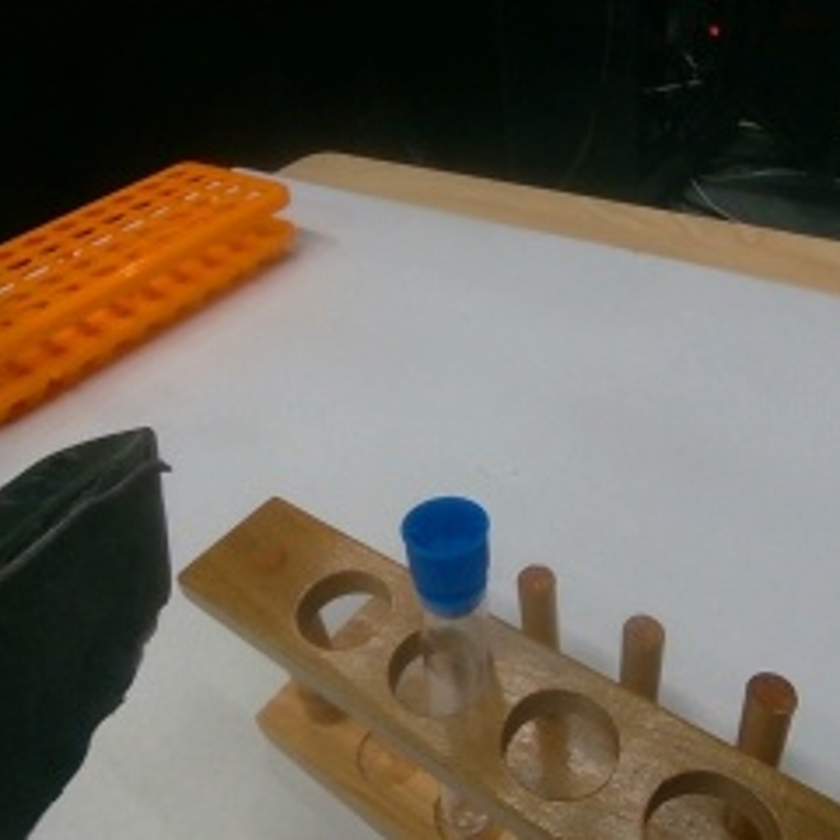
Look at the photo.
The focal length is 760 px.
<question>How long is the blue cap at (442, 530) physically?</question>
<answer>About 0.022 metres.</answer>
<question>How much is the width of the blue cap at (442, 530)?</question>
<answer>About 0.015 metres.</answer>
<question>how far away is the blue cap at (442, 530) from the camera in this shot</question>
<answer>About 0.141 metres.</answer>
